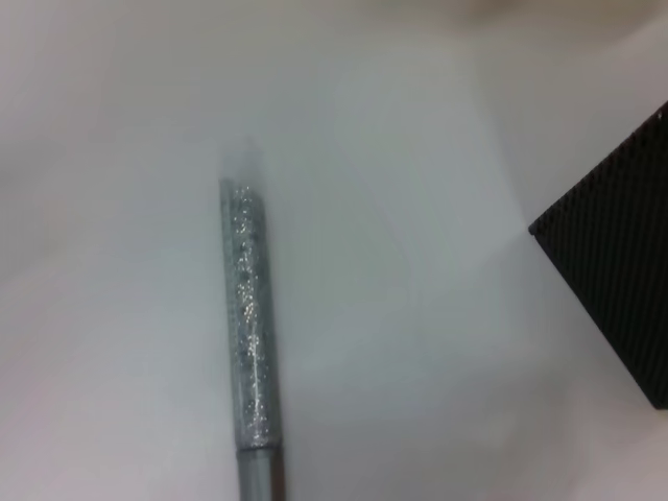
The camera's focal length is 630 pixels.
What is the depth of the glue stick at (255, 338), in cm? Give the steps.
Real span ≈ 1.4 cm
Opposite edges: (229, 340), (275, 337)
Apparent span = √((275 - 229)² + (340 - 337)²) = 46 px
Depth = focal length × real span / apparent span = 630 × 1.4 / 46 = 19.2 cm
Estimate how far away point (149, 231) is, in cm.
21.2
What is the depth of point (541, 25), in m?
0.242
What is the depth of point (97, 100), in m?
0.224
